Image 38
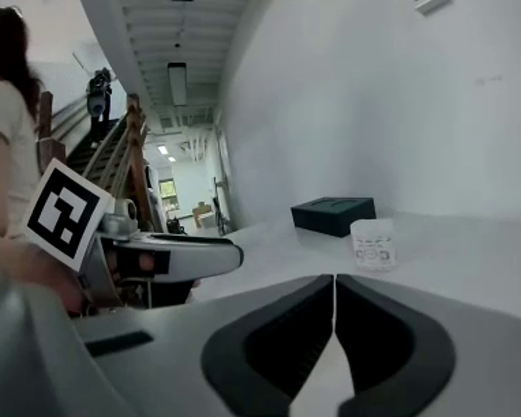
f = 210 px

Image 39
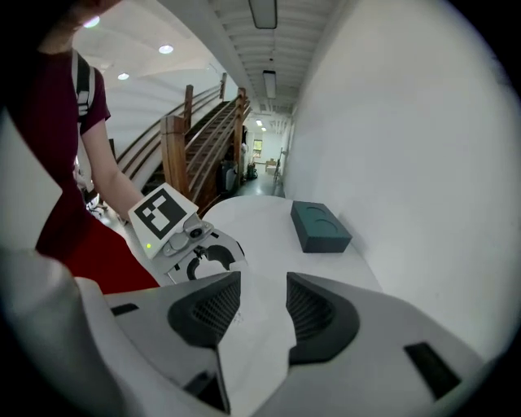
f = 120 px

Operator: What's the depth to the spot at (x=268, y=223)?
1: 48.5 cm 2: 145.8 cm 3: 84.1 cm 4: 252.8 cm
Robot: 1
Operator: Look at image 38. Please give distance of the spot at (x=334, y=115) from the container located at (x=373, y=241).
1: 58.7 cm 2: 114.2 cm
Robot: 1
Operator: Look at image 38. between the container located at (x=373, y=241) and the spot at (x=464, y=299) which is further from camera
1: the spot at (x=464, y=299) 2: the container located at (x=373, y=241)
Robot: 2
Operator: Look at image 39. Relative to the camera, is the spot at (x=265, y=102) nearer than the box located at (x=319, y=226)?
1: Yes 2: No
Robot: 2
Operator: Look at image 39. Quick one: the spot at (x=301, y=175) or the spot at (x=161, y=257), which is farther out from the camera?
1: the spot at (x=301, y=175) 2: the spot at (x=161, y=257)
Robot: 1
